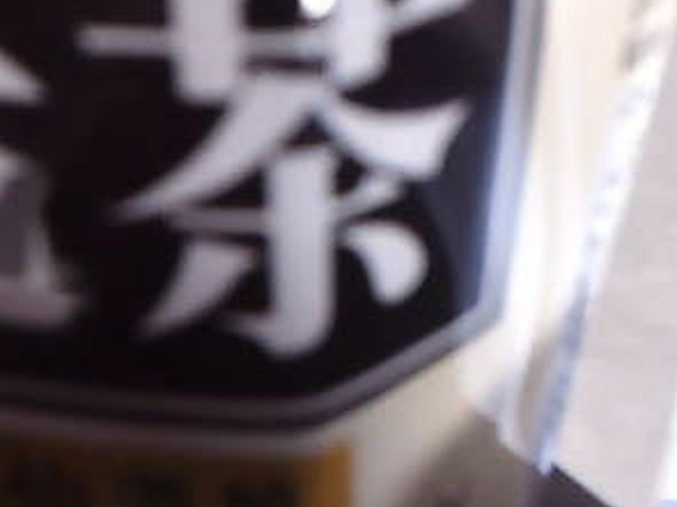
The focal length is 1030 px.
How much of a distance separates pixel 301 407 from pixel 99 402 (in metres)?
0.011

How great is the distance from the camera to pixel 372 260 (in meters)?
0.056

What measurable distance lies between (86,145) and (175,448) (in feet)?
0.061

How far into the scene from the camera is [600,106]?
0.064 m

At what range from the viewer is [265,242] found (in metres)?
0.053

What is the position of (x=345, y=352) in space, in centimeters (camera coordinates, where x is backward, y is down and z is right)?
(-5.8, 0.5, 0.0)

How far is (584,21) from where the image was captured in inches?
2.33

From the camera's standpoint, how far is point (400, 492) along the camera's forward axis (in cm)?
6.6

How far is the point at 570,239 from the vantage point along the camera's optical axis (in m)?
0.068

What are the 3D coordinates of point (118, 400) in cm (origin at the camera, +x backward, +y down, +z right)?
(-5.6, 0.8, -1.2)

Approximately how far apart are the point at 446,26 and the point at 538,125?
0.036 ft

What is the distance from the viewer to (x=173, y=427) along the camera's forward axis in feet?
0.187

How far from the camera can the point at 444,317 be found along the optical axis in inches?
2.43

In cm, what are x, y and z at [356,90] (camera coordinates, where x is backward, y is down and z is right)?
(-5.1, -0.8, 0.1)

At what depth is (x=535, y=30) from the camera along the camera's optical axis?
0.186ft
